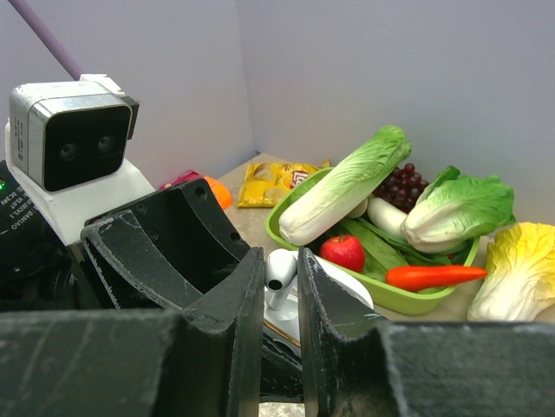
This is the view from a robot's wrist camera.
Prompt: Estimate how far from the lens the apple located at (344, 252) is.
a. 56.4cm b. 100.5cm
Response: a

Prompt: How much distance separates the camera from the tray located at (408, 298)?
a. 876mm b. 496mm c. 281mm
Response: b

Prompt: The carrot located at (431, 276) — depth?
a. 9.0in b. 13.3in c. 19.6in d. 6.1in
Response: c

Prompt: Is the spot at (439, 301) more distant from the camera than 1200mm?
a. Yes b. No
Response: b

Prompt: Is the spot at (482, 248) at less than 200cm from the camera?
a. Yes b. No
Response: a

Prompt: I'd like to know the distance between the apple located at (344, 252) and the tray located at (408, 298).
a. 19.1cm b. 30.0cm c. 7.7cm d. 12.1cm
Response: d

